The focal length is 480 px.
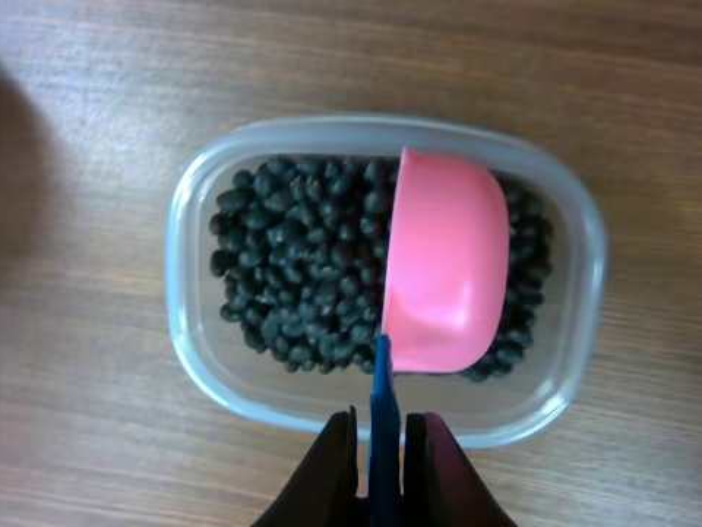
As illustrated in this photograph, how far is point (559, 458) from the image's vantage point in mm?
255

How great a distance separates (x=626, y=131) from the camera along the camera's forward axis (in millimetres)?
211

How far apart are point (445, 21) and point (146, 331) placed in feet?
0.75

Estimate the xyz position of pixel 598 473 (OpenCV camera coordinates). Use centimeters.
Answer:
(13.8, 11.7, 25.3)

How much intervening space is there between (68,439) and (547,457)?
0.29 meters

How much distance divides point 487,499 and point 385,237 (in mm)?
133

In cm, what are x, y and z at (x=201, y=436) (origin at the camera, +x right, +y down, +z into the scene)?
(-8.9, 10.4, 29.2)

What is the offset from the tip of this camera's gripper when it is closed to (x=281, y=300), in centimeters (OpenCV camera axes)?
(-3.6, -1.9, 10.5)

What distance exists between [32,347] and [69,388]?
0.106ft

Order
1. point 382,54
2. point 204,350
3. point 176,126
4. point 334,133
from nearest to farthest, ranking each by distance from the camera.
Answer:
1. point 334,133
2. point 204,350
3. point 382,54
4. point 176,126

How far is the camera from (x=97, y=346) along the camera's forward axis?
290 mm

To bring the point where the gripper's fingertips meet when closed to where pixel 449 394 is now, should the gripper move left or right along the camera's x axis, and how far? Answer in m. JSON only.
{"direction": "right", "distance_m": 0.047}

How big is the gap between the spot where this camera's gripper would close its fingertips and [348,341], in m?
0.11

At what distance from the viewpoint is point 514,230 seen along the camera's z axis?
18.5 cm

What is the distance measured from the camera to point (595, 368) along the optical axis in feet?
0.78

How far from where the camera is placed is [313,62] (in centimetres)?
23.0

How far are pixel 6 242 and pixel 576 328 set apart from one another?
30.3cm

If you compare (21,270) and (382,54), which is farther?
(21,270)

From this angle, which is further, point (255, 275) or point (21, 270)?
point (21, 270)

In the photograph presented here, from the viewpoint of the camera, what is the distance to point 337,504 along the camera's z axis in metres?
0.07

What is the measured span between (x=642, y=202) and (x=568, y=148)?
0.147 ft

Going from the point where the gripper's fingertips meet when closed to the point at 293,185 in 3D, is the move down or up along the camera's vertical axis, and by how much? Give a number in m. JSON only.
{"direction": "up", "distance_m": 0.065}

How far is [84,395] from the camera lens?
300 millimetres

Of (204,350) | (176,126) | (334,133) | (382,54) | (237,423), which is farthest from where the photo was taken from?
(237,423)

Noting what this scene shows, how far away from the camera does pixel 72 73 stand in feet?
0.83

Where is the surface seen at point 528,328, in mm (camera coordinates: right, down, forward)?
(76, 28, 196)
